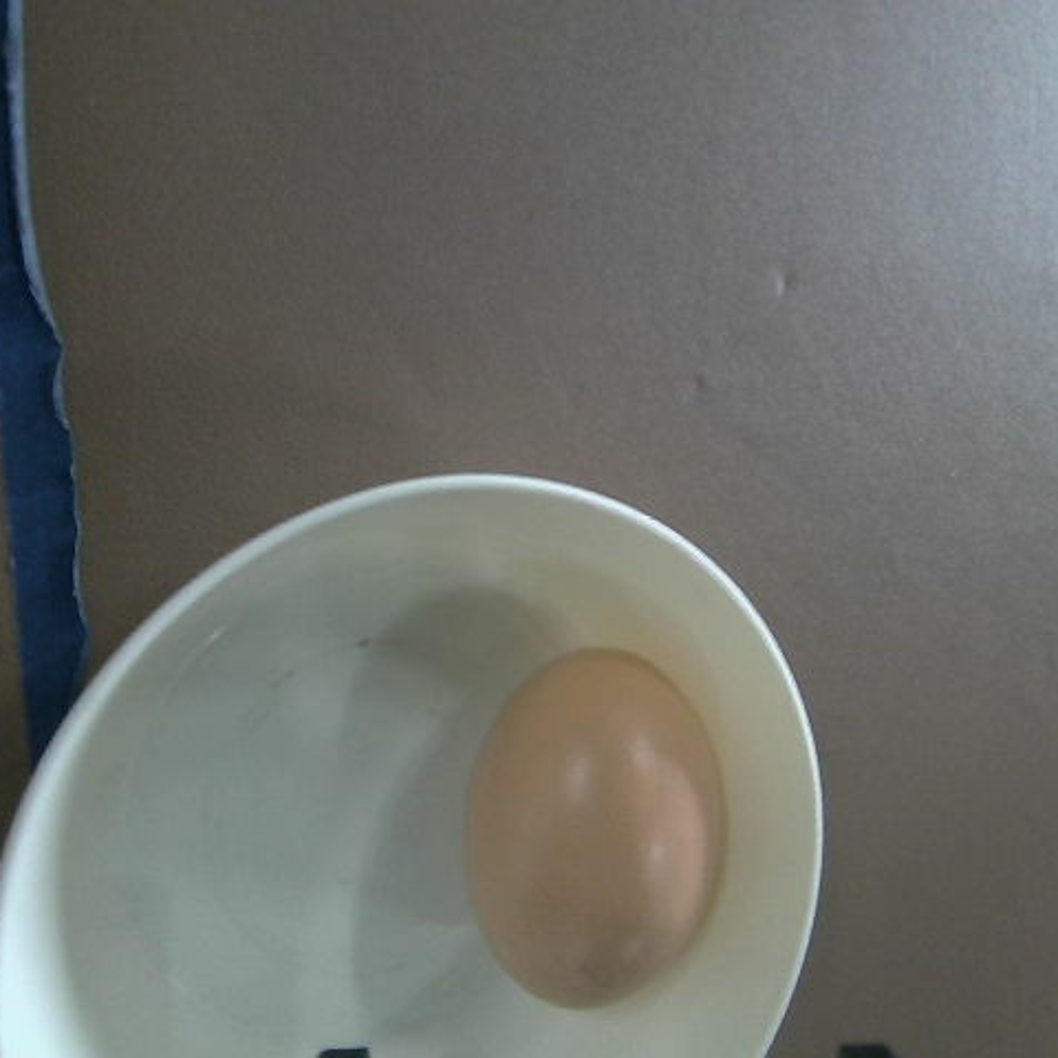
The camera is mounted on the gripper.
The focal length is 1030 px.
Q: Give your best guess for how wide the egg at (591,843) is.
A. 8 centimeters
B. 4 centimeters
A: B
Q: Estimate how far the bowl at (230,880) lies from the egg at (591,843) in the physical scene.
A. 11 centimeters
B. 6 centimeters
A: B
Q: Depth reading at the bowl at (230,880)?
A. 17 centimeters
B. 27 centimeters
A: A
